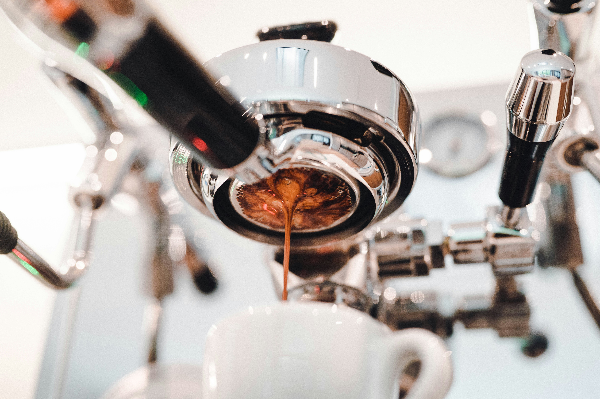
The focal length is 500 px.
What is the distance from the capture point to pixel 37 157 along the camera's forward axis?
658 millimetres

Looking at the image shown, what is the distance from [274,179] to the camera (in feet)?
0.96

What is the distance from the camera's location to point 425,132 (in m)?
0.52

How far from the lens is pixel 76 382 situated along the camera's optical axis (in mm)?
440

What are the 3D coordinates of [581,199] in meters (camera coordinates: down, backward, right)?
(0.00, -0.43, 0.24)

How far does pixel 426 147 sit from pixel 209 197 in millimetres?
276

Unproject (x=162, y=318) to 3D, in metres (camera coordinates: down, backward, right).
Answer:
(0.11, -0.46, -0.13)

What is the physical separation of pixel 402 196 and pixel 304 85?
0.11m

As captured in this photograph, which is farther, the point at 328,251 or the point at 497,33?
the point at 497,33

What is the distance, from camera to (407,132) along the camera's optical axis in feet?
0.90

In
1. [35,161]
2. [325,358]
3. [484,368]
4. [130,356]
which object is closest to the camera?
[325,358]

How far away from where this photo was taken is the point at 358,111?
0.26 m

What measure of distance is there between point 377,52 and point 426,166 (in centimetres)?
14

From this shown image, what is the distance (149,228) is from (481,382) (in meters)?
0.35

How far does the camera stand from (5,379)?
47 cm

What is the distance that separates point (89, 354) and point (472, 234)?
0.35m

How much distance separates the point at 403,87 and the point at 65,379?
38cm

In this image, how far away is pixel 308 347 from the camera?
226 mm

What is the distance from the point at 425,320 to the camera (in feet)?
1.27

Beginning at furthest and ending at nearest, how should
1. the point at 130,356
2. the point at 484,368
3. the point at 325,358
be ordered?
the point at 130,356 > the point at 484,368 > the point at 325,358

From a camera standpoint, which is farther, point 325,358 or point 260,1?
point 260,1

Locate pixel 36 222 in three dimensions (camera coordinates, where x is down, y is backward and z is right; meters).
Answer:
(0.03, -0.59, -0.31)
